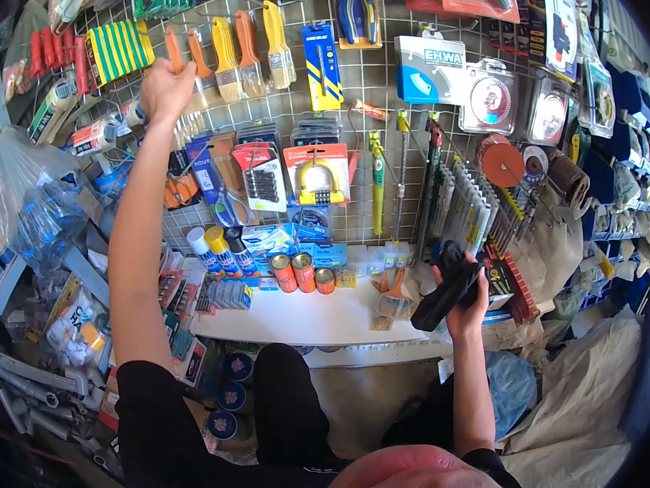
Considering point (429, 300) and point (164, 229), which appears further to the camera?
point (164, 229)

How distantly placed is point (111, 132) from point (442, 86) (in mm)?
650

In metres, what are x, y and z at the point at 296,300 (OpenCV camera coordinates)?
(-0.086, 0.171, 0.742)

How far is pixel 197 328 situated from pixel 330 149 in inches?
25.59

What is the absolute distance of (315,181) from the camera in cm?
46.1

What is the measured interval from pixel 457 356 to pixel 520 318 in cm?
31.6

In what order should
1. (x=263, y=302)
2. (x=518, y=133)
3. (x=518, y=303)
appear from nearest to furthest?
1. (x=518, y=133)
2. (x=518, y=303)
3. (x=263, y=302)

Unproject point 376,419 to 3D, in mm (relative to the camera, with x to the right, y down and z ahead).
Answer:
(198, 650, 748)

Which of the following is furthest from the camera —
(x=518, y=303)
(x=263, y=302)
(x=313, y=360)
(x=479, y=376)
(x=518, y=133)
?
(x=313, y=360)

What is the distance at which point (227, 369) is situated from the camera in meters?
0.812

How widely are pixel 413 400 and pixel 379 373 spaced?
189mm

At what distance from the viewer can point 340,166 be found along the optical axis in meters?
0.434

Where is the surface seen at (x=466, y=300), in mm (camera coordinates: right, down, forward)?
(255, 103, 392)

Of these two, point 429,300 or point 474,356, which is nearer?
point 474,356

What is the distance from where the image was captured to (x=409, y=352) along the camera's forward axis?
0.885 m

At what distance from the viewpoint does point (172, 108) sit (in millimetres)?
273

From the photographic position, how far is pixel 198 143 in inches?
20.52

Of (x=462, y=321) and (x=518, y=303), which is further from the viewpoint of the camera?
(x=518, y=303)

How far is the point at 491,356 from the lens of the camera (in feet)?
2.118

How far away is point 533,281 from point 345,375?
77.4cm

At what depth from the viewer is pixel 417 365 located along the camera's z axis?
90.3cm

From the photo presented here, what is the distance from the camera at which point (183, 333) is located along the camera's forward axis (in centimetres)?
61.8

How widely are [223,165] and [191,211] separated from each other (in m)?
0.292
